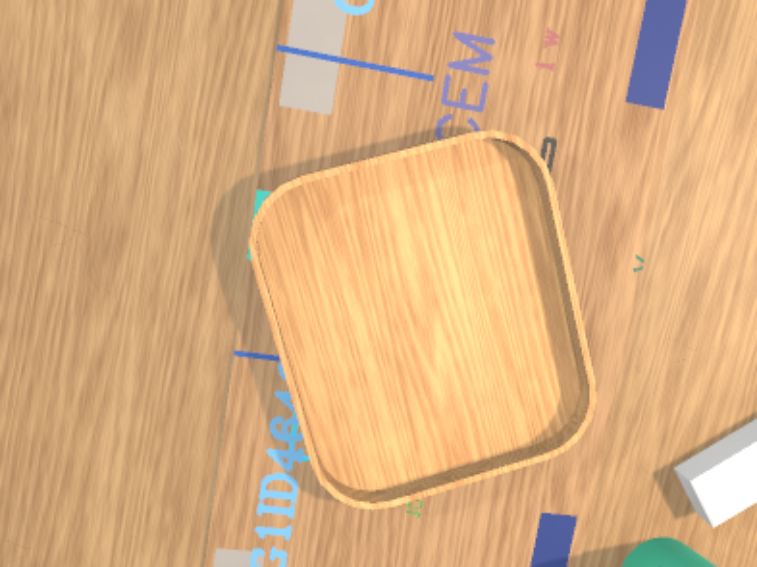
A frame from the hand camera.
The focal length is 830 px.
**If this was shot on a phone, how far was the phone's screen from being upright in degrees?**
79

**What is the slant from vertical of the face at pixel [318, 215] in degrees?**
90

